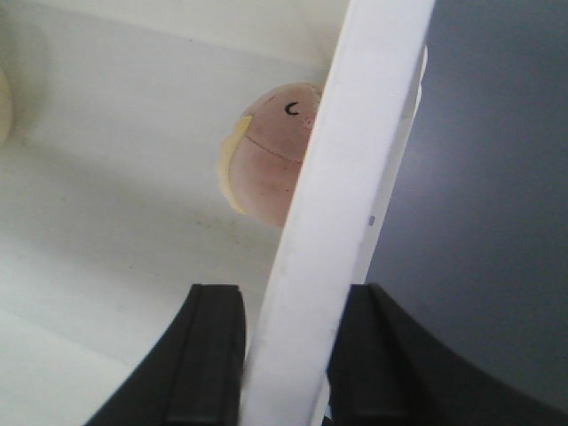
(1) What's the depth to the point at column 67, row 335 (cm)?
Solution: ~33.7cm
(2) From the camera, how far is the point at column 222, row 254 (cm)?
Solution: ~32.6cm
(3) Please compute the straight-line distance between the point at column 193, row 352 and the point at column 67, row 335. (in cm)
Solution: ~30.2cm
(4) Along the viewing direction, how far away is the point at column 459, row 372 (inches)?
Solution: ~3.0in
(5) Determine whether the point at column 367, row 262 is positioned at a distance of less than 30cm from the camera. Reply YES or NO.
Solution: NO
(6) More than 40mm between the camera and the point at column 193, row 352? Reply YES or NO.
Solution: YES
